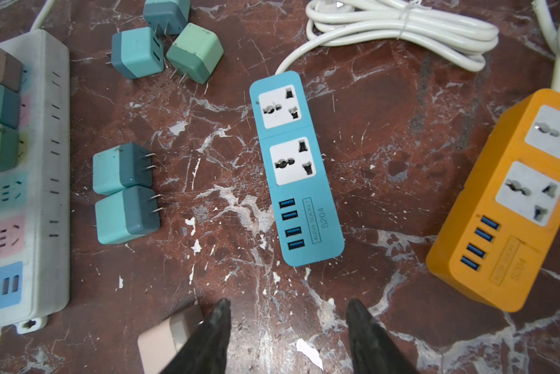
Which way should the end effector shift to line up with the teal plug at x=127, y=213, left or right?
left
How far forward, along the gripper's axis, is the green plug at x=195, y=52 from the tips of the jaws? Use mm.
192
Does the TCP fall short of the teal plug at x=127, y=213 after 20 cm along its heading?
no
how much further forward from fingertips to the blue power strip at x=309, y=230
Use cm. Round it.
7
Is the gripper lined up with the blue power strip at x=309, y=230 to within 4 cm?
yes
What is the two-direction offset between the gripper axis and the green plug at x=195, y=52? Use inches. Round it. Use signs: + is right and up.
-4, 4
